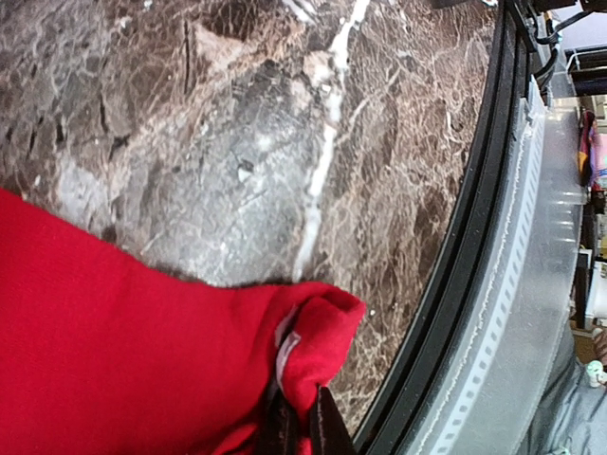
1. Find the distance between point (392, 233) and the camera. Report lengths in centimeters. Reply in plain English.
12.2 centimetres.
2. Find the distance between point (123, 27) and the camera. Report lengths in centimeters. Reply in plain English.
6.4 centimetres.
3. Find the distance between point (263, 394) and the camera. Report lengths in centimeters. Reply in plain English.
8.3 centimetres.
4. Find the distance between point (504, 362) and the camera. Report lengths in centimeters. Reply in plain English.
21.8 centimetres.
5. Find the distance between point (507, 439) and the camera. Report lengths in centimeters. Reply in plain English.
30.0 centimetres.
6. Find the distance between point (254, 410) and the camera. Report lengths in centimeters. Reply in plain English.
8.2 centimetres.
